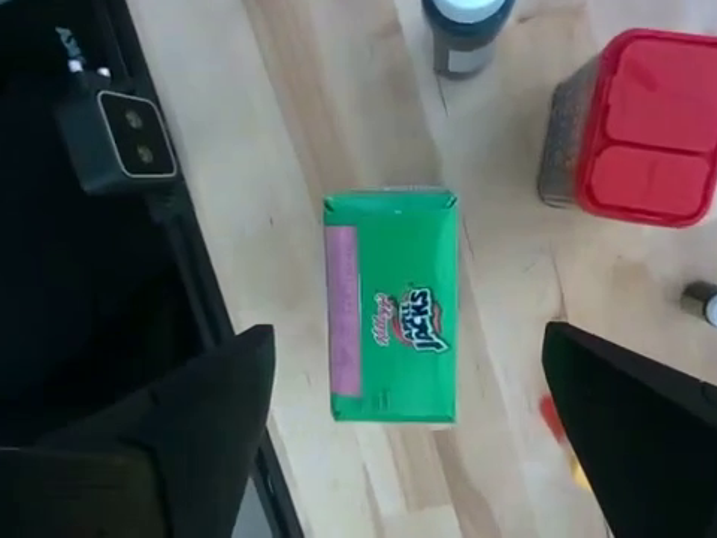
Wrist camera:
<question>closest to cam between the red-lidded tin @ column 643, row 126 and the spot at pixel column 142, row 118?
a: the red-lidded tin @ column 643, row 126
b: the spot at pixel column 142, row 118</question>
<answer>a</answer>
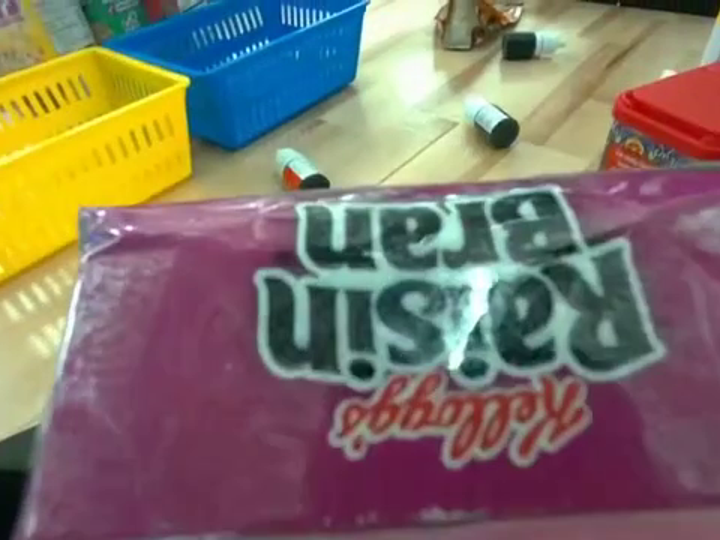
<question>closest to cam between the spot at pixel column 122, row 153 and the spot at pixel column 24, row 140?
a: the spot at pixel column 24, row 140
b: the spot at pixel column 122, row 153</question>
<answer>b</answer>
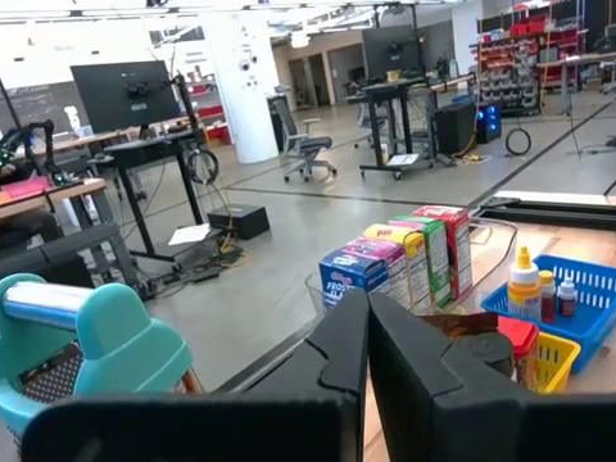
<question>closest to cam between the spot at pixel column 308, row 220 and the spot at pixel column 256, row 68?
a: the spot at pixel column 308, row 220
b: the spot at pixel column 256, row 68</question>
<answer>a</answer>
